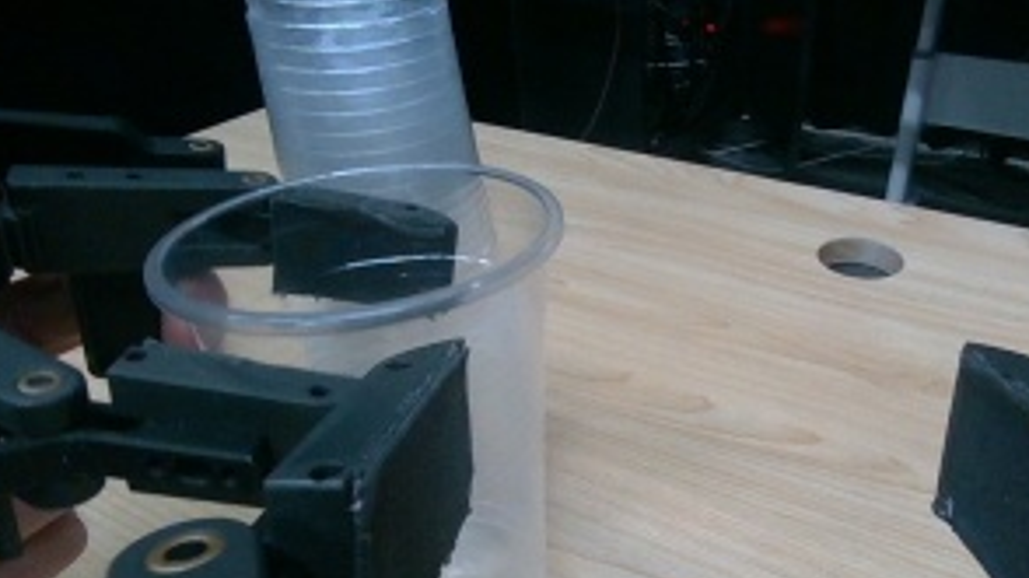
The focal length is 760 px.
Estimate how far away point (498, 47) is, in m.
1.568
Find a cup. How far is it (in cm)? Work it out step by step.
Location: (351, 26)
Edges: (262, 92), (454, 53)
Span in the image = √((454 - 262)² + (92 - 53)²) = 196 px
Real span ≈ 5.0 cm
Distance = focal length · real span / span in the image = 760 · 5.0 / 196 = 19.4 cm
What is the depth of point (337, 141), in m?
0.193
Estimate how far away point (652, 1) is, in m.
1.757
